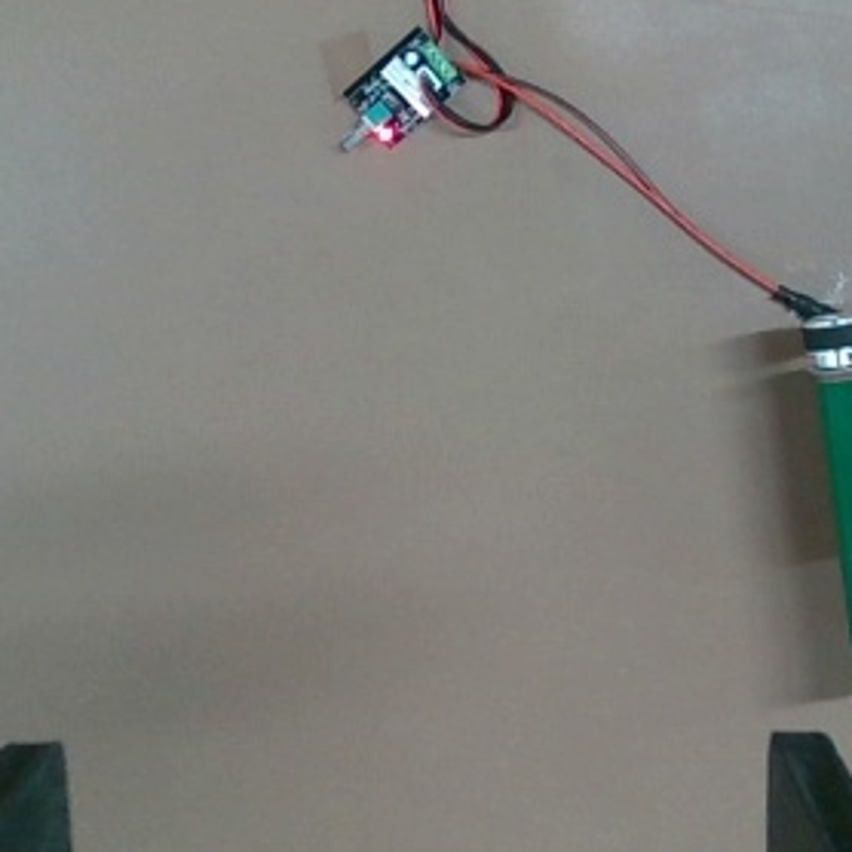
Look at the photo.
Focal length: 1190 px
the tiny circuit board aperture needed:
3.4 centimeters.
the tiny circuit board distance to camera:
56.0 centimeters.
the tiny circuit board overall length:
6.1 centimeters.
